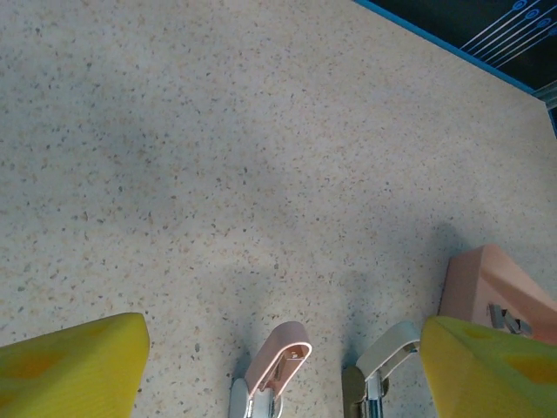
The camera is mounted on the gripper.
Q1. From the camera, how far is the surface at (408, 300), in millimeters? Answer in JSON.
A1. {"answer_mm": 338}

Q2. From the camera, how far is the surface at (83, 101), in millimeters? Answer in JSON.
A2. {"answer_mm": 236}

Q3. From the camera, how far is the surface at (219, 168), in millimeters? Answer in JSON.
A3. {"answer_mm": 275}

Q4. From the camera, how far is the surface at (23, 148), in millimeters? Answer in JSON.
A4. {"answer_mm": 210}

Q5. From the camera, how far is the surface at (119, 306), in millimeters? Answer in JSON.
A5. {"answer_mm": 212}

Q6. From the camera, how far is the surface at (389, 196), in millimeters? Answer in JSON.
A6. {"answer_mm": 367}

